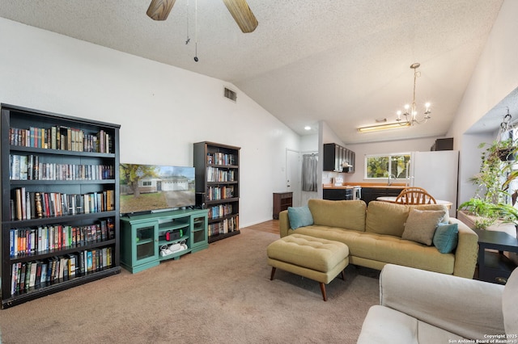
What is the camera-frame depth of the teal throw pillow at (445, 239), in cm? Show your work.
Edges: (445, 222), (445, 253)
True span parallel to the image plane ~ 29.7 cm
Span in pixels = 253 - 222 = 31 px
Focal length ~ 220 px
Distance = focal length * true span / span in pixels = 220 * 29.7 / 31 = 210.8 cm
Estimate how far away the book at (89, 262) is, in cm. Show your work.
Edges: (88, 251), (89, 271)
True span parallel to the image plane ~ 22.4 cm
Span in pixels = sqrt((89 - 88)**2 + (271 - 251)**2) = 20 px
Distance = focal length * true span / span in pixels = 220 * 22.4 / 20 = 246.4 cm
